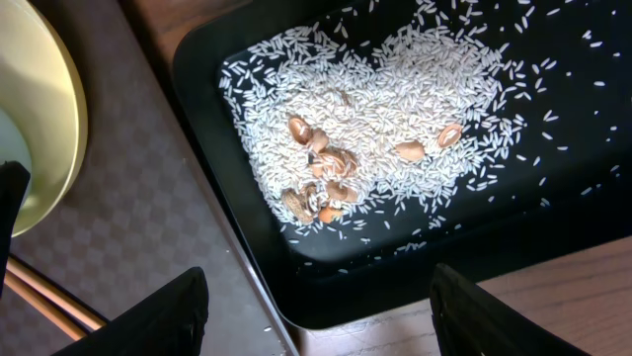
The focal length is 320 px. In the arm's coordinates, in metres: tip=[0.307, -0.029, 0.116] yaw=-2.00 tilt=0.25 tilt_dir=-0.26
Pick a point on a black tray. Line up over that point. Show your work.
Black tray: pixel (516, 233)
Where the gripper would land: (321, 197)
Offset right in the picture: about 0.128 m
Offset up in the picture: about -0.022 m
Picture right, in the arm's axes = (cos(yaw), sin(yaw)) = (cos(-2.00), sin(-2.00)) = (-0.416, -0.909)
Picture up, in the arm's axes = (-sin(yaw), cos(yaw)) = (0.909, -0.416)
Move = offset right * picture right + offset up * picture up = 0.128 * (-0.416, -0.909) + (-0.022) * (0.909, -0.416) = (-0.073, -0.107) m
New position = tip + move = (0.307, -0.029) + (-0.073, -0.107) = (0.234, -0.136) m
Length of the move = sqrt((-0.073)^2 + (-0.107)^2) = 0.130 m
Already lined up (within 0.02 m)? 0.130 >= 0.02, so no
